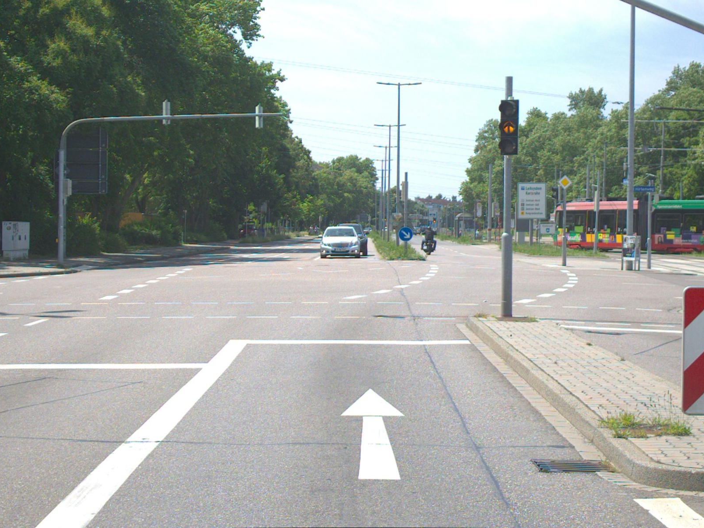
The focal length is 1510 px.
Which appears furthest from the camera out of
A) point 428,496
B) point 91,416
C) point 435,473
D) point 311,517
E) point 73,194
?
point 73,194

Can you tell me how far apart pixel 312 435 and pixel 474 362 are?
5.98 meters

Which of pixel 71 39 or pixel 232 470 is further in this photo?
pixel 71 39

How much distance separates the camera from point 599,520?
7.80 metres

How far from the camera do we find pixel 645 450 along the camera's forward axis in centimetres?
934

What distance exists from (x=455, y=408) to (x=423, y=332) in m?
8.52

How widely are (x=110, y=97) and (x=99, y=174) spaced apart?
596 cm

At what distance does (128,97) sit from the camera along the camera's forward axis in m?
57.9

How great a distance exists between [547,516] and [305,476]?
181 cm

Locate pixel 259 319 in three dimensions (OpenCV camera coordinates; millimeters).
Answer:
(-1420, 847, 23173)

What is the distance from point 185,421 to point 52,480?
2729 mm

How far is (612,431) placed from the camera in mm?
10313

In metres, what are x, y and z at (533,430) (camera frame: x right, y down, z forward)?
(1.33, 1.22, 11.10)

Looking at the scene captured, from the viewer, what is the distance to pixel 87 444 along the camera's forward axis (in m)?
10.3

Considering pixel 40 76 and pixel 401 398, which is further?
pixel 40 76

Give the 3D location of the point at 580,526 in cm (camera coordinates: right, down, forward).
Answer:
(115, 131, 760)

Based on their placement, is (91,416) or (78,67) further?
(78,67)

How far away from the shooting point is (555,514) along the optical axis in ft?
26.1

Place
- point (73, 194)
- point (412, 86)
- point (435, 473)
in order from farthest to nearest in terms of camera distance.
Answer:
point (412, 86) > point (73, 194) > point (435, 473)

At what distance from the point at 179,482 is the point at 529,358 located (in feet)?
24.8

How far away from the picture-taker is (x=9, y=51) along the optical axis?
5434 centimetres

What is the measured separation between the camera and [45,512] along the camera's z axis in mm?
7886

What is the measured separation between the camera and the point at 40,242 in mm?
58473
